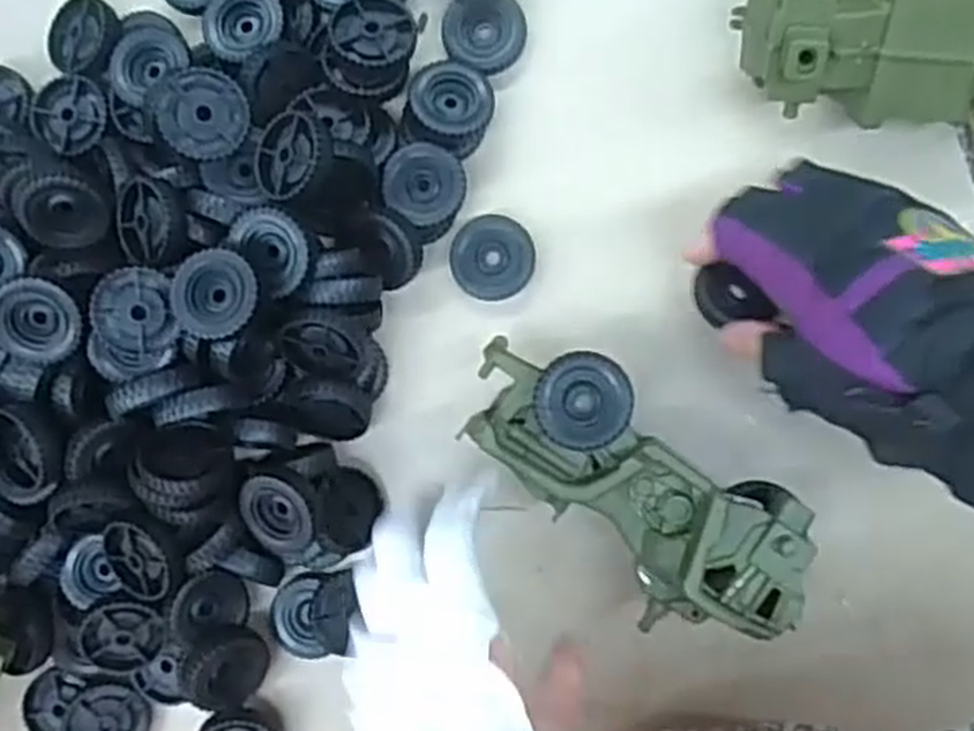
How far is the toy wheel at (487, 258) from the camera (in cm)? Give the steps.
Edges: (492, 214), (492, 301)
Physical size ≈ 4.6 cm
Size in the image = 301 - 214 = 87 px
Focal length ≈ 950 px
Depth = focal length × physical size / size in the image = 950 × 4.6 / 87 = 50.2 cm
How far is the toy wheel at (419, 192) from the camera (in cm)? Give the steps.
Edges: (390, 156), (454, 219)
Physical size ≈ 4.7 cm
Size in the image = √((454 - 390)² + (219 - 156)²) = 90 px
Depth = focal length × physical size / size in the image = 950 × 4.7 / 90 = 49.6 cm
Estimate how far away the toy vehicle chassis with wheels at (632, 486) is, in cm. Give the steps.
Edges: (480, 370), (803, 611)
Physical size ≈ 19.7 cm
Size in the image = √((803 - 480)² + (611 - 370)²) = 403 px
Depth = focal length × physical size / size in the image = 950 × 19.7 / 403 = 46.4 cm
